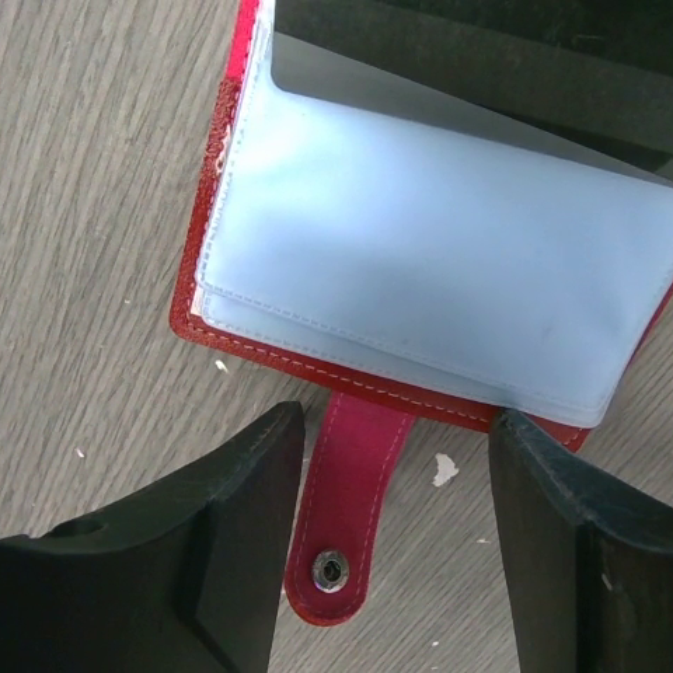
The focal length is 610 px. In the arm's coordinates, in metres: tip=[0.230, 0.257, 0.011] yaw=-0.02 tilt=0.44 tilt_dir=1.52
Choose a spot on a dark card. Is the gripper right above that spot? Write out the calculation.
Dark card: at (518, 70)
Where the gripper would land: (391, 417)
Gap right in the picture ≈ 0.023 m
Gap up in the picture ≈ 0.078 m
Picture right, in the arm's axes = (cos(yaw), sin(yaw)) = (cos(-0.02), sin(-0.02)) = (1.000, -0.020)
Picture up, in the arm's axes = (-sin(yaw), cos(yaw)) = (0.020, 1.000)
Move = gap right * picture right + gap up * picture up = 0.023 * (1.000, -0.020) + 0.078 * (0.020, 1.000) = (0.025, 0.078) m
Goal = tip + move = (0.230, 0.257) + (0.025, 0.078) = (0.255, 0.335) m
Length of the move = sqrt(0.025^2 + 0.078^2) = 0.082 m
Lined up (within 0.02 m)? 0.082 >= 0.02, so no
